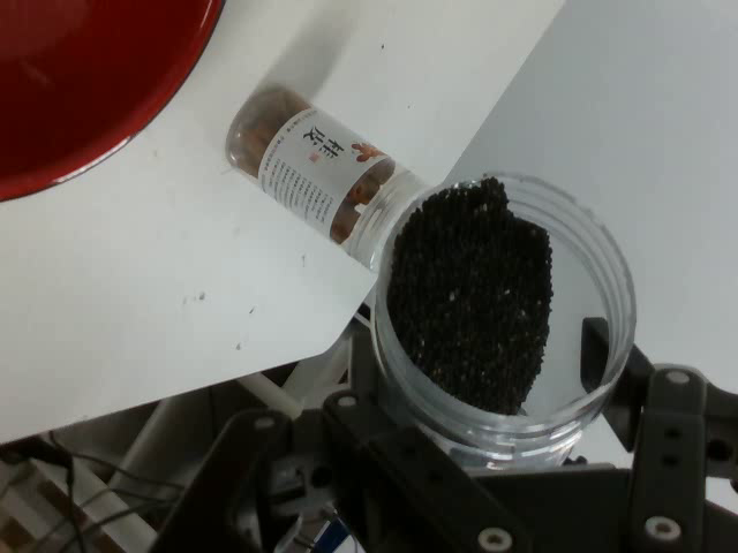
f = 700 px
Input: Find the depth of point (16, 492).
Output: In this image, the depth of point (16, 492) is roughly 1539 mm.
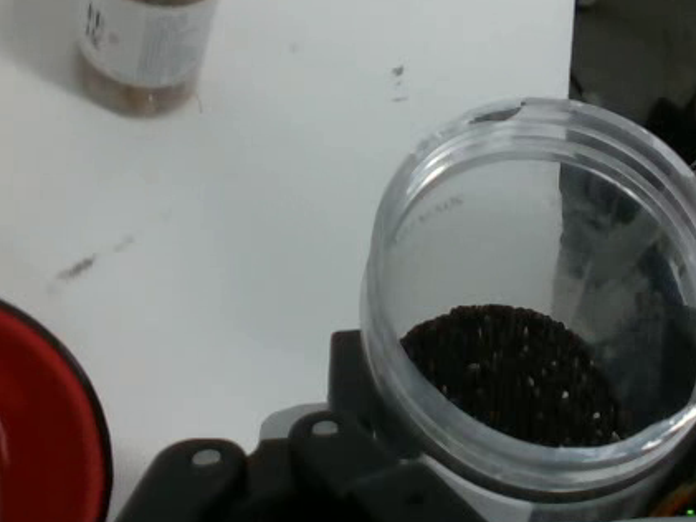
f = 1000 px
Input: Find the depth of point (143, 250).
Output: In this image, the depth of point (143, 250) is roughly 474 mm.
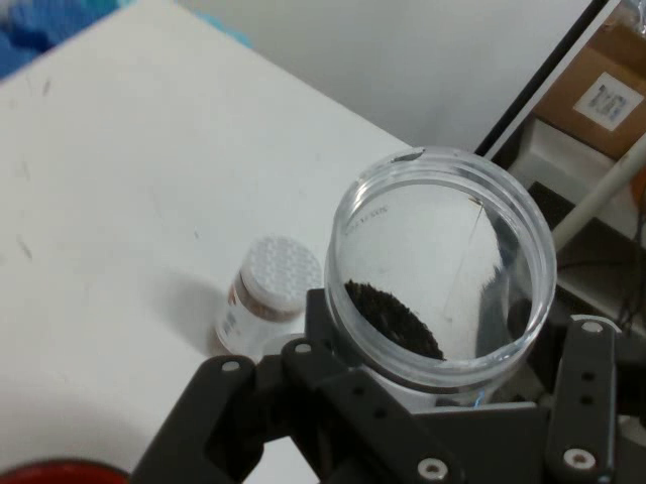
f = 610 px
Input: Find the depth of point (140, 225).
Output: In this image, the depth of point (140, 225) is roughly 600 mm.
